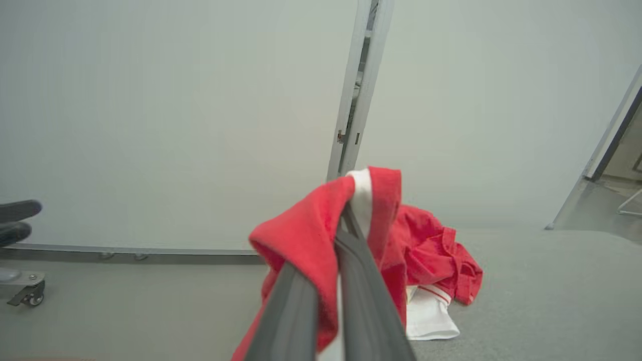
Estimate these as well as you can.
I want to know how far the spot at (x=441, y=321) is from the spot at (x=308, y=108). Measure in cm. Tell me briefly.
Answer: Best guess: 54.2 cm.
The spot at (x=441, y=321) vs the spot at (x=308, y=108): is the first one farther from the camera? Answer yes or no.
Answer: no
Determine whether the spot at (x=72, y=247) is positioned at a distance of less than 48 cm from the camera. Answer yes or no.
Answer: no
